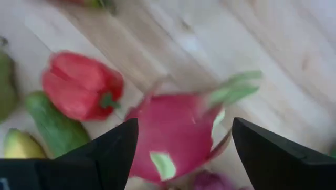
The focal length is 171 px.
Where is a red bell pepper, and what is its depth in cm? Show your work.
Pixel: (79, 86)
Edges: (66, 116), (95, 59)
Apparent size = √((95 - 66)² + (116 - 59)²) = 64 px
Physical size ≈ 6.7 cm
Distance from the camera = focal length · physical size / apparent size = 171 · 6.7 / 64 = 17.9 cm
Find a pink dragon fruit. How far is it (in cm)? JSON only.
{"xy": [176, 134], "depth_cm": 15.1}
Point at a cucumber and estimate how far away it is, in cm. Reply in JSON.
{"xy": [52, 124], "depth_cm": 19.7}
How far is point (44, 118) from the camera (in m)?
0.195
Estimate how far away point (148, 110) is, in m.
0.158
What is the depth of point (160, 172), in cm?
14.9
